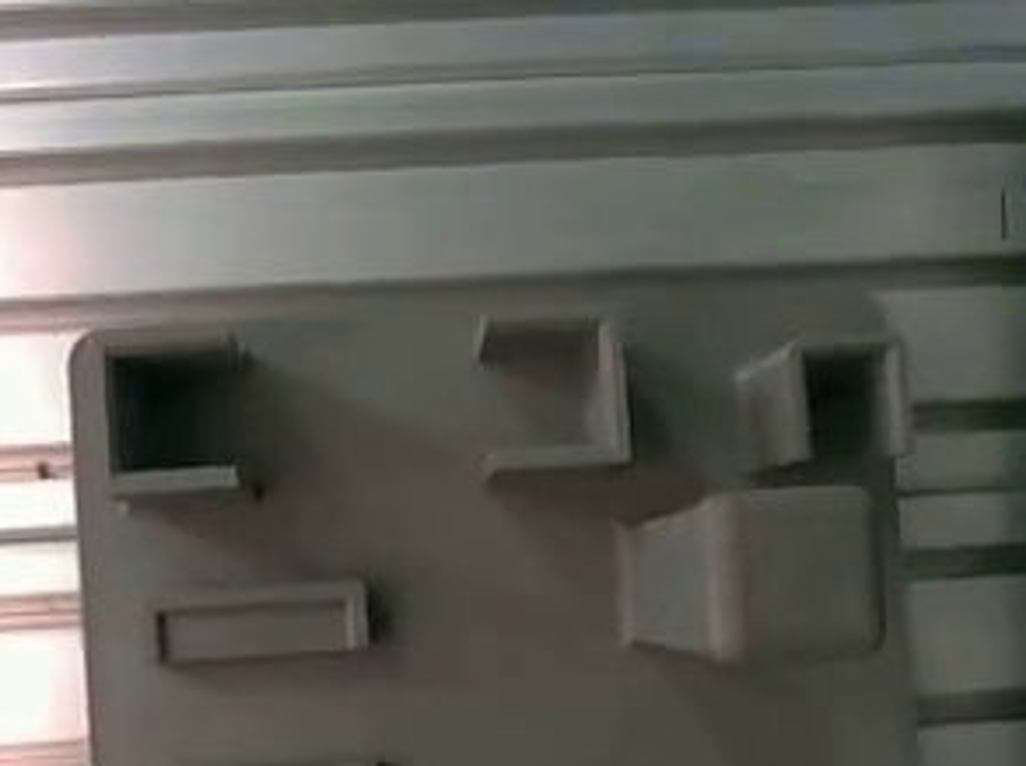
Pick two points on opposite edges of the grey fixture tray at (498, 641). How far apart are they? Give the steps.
Actual size ≈ 21.5 cm
Opposite edges: (93, 710), (907, 659)
Size in pixels = √((907 − 93)² + (710 − 659)²) = 816 px
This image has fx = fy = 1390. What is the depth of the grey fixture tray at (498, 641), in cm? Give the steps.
Distance = focal length × actual size ÷ size in pixels = 1390 × 21.5 ÷ 816 = 36.6 cm
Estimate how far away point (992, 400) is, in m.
0.38
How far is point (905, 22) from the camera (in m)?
0.38
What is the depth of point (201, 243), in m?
0.37
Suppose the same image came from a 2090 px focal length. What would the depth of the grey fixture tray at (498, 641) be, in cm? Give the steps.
Distance = focal length × actual size ÷ size in pixels = 2090 × 21.5 ÷ 816 = 55.1 cm
